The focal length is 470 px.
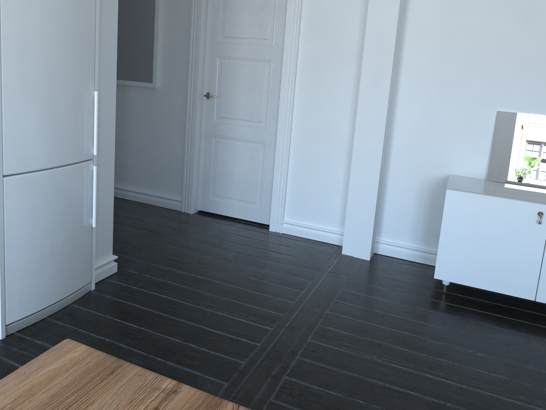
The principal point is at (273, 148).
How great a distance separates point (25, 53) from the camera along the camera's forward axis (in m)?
2.20

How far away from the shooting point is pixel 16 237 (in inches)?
90.2

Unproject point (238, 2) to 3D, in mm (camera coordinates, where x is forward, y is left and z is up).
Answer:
(4097, 300, 1273)

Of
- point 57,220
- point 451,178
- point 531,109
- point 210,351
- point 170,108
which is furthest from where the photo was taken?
point 451,178

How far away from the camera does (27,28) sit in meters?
2.18

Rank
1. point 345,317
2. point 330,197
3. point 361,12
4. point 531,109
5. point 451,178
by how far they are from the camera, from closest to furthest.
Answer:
point 345,317 < point 531,109 < point 361,12 < point 330,197 < point 451,178

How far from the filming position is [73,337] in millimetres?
2364

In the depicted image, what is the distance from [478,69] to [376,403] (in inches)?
93.5

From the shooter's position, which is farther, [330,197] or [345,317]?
[330,197]

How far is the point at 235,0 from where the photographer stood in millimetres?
4105

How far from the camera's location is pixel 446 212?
10.0 ft

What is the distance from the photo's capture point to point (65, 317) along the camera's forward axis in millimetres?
2536

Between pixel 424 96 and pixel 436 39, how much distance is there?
421 mm

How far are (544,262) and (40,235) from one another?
290cm

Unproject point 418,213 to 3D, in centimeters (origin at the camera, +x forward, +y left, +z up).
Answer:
(367, -114, -51)

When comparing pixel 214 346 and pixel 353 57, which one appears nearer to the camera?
pixel 214 346

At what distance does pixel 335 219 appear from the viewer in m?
3.94

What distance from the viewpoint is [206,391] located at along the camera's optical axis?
2.05m

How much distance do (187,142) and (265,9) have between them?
140 cm

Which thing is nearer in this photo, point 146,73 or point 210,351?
point 210,351

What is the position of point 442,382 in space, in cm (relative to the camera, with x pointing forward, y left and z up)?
(224, -81, -111)

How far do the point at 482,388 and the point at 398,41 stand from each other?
2.34 meters

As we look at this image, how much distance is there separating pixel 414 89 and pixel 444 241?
1162 mm
